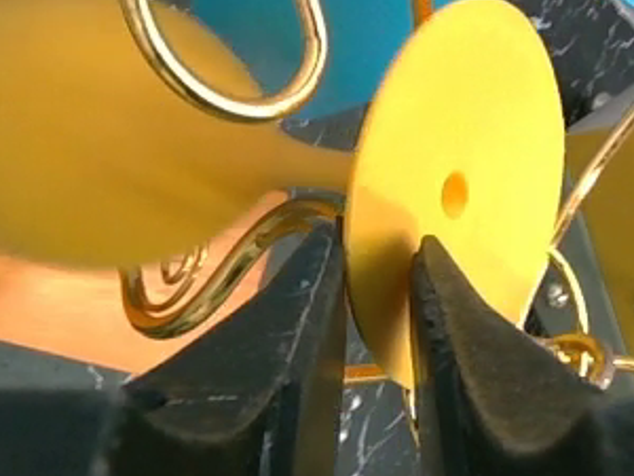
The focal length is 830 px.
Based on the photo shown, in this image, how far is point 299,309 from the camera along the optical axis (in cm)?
10.5

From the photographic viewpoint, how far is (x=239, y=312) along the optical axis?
10.4 centimetres

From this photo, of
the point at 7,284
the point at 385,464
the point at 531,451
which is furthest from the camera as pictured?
the point at 385,464

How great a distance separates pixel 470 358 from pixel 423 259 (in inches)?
1.46

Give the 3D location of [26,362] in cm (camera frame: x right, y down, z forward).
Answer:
(-14.7, 6.2, 44.2)

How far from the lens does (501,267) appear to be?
0.17m

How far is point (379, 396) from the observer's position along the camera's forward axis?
1.851 ft

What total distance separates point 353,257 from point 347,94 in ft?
0.49

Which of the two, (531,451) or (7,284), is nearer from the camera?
(531,451)

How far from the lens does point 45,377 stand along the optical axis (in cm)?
44.8

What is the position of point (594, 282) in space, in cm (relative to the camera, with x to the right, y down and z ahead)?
(18.4, 2.9, 54.0)

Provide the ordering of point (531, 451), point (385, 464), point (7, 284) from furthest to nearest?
point (385, 464), point (7, 284), point (531, 451)

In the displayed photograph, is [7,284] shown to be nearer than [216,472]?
No

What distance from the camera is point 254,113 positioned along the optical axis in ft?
0.41

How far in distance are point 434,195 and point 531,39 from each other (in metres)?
0.04

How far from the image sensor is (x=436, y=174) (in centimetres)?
15.0

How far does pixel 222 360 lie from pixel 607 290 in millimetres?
488

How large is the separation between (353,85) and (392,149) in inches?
5.32

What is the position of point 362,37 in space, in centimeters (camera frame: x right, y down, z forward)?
(1.4, -6.4, 25.7)

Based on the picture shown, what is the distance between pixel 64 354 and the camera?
0.43 meters

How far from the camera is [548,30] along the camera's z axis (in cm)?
63.1

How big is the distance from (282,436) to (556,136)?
12.8 centimetres
